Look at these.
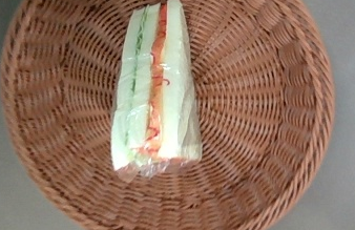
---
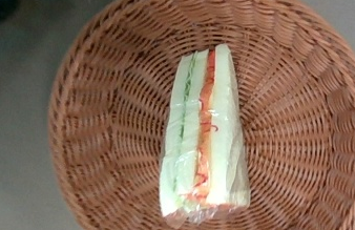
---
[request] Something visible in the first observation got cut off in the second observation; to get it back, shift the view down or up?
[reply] down
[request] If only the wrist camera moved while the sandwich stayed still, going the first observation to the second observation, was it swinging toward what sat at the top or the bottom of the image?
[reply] the top
